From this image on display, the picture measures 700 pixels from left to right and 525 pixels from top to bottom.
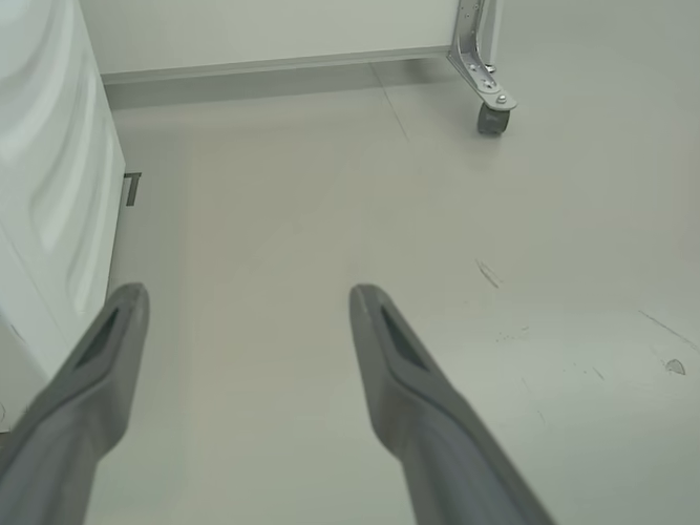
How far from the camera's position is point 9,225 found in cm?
34.5

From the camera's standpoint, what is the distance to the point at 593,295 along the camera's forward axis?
660 mm

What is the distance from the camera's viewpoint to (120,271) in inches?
24.75

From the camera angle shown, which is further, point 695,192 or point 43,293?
point 695,192

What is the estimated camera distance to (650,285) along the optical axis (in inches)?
26.64

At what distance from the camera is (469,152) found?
2.838 feet

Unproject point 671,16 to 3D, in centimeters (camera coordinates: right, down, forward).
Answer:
(67.9, -52.9, 129.0)

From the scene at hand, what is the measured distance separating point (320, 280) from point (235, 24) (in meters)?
0.468

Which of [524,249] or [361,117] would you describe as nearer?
[524,249]

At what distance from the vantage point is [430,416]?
0.082 metres

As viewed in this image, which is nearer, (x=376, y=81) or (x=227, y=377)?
(x=227, y=377)

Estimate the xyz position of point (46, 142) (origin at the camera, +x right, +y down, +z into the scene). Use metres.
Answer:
(-0.286, -0.118, 0.446)

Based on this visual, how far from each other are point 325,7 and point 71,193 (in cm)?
54.0

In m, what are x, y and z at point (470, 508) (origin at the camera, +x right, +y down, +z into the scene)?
(0.015, 0.031, 0.068)

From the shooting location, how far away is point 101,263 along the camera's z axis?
1.901 ft

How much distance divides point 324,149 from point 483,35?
13.09 inches

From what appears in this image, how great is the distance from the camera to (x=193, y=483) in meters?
0.445

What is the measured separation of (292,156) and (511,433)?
525 mm

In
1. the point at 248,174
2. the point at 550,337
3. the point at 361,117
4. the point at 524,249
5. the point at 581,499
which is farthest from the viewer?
the point at 361,117

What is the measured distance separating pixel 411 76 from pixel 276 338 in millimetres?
679

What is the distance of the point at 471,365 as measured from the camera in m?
0.572

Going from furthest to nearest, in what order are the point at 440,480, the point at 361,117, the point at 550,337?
the point at 361,117 → the point at 550,337 → the point at 440,480

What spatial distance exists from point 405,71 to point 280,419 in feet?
2.592
